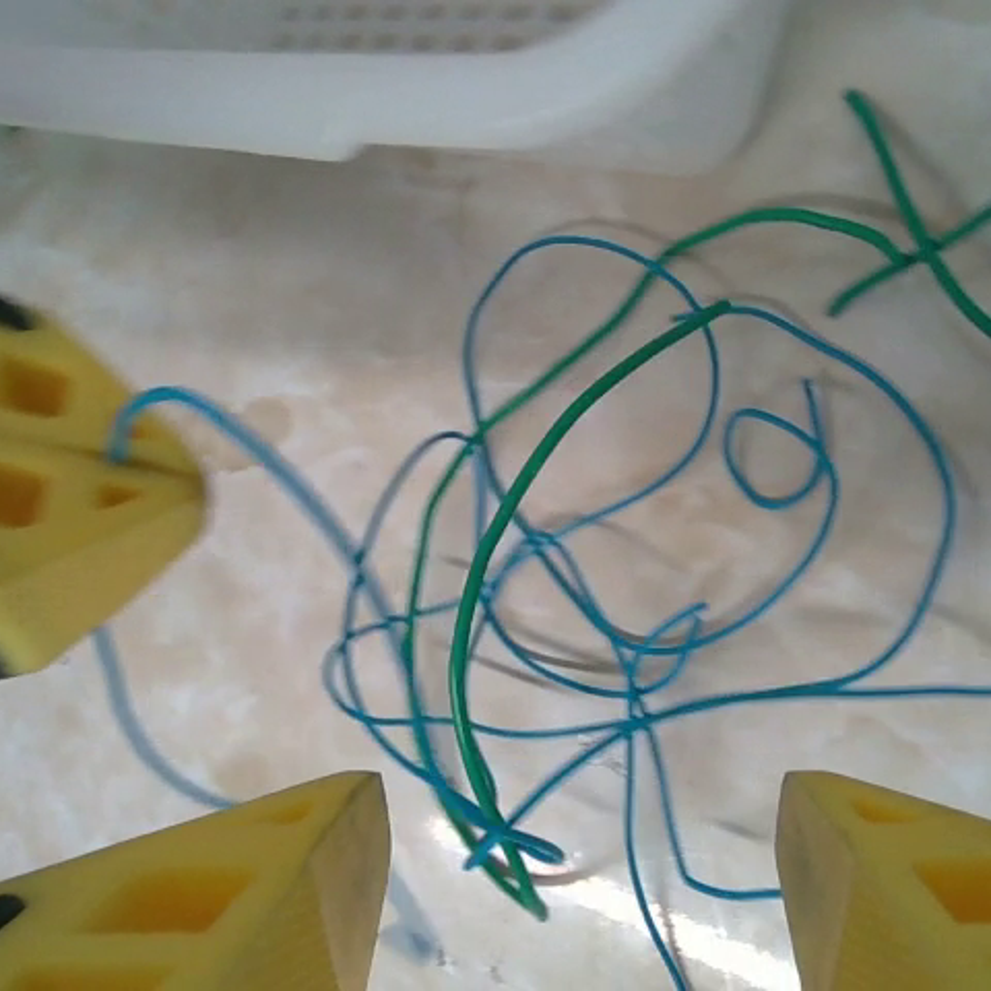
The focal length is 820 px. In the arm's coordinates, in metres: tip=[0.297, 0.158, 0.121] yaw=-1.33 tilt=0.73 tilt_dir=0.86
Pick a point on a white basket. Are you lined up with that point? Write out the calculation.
White basket: pixel (630, 83)
Going straight down, the gripper lands at: (796, 704)
Gap right in the image ≈ 0.006 m, after correcting for the viewing angle (in raw pixels, the point is left of the landing spot)
Gap up in the image ≈ 0.090 m
Image right, in the arm's axes = (cos(yaw), sin(yaw)) = (cos(-1.33), sin(-1.33)) = (0.238, -0.971)
Image up, in the arm's axes = (-sin(yaw), cos(yaw)) = (0.971, 0.238)
Move = gap right × image right + gap up × image up = 0.006 × (0.238, -0.971) + 0.090 × (0.971, 0.238) = (0.089, 0.016) m
Target = tip + move = (0.297, 0.158) + (0.089, 0.016) = (0.386, 0.174) m
Distance to move = √(0.089² + 0.016²) = 0.090 m
Lined up (within 0.02 m)? 0.090 ≥ 0.02, so no
